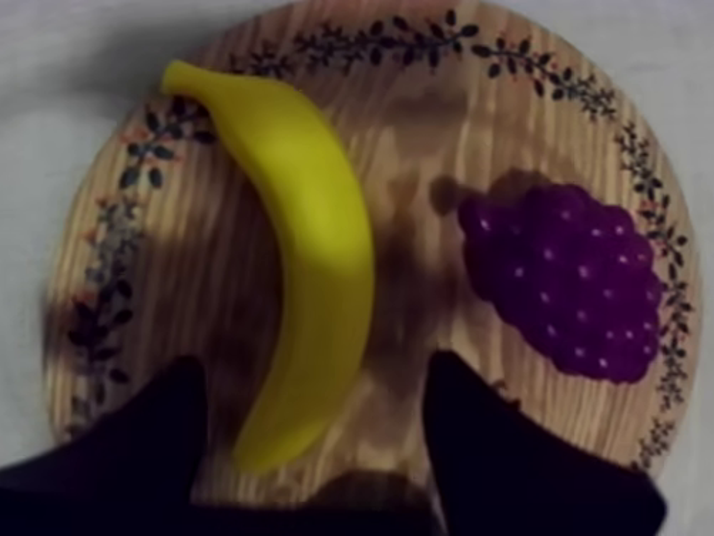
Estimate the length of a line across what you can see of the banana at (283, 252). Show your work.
True size ≈ 12.4 cm
Endpoints: (250, 77), (319, 438)
Size in pixels = √((319 - 250)² + (438 - 77)²) = 368 px
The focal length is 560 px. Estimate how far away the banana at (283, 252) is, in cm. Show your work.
Depth = focal length · true size / size in pixels = 560 · 12.4 / 368 = 18.9 cm
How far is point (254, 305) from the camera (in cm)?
20.3
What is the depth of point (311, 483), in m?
0.216
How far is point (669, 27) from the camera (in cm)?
23.9
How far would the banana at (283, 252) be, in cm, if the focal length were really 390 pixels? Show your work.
Depth = focal length · true size / size in pixels = 390 · 12.4 / 368 = 13.1 cm
